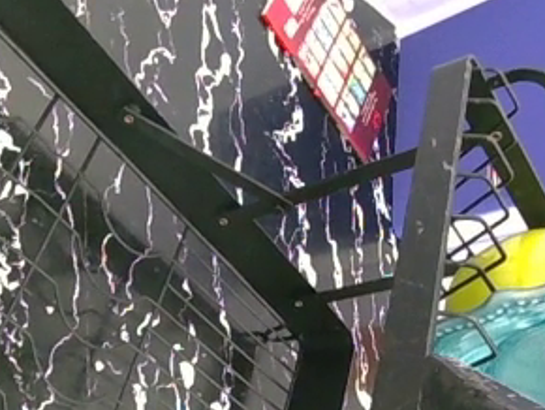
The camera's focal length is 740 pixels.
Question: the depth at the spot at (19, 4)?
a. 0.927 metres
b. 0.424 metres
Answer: b

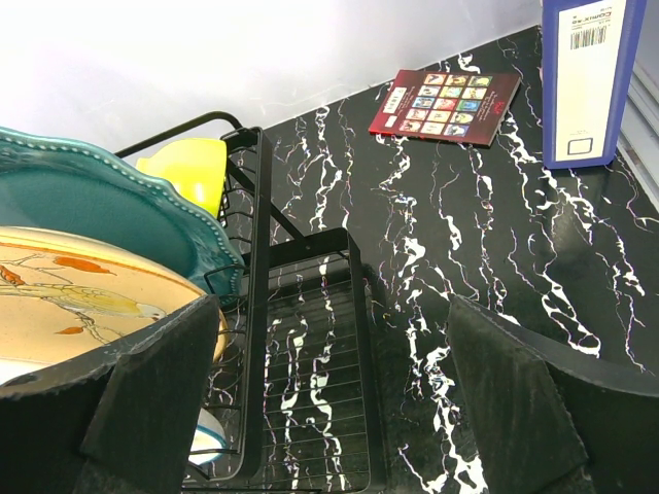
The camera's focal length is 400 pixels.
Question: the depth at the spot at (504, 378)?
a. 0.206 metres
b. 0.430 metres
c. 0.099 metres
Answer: c

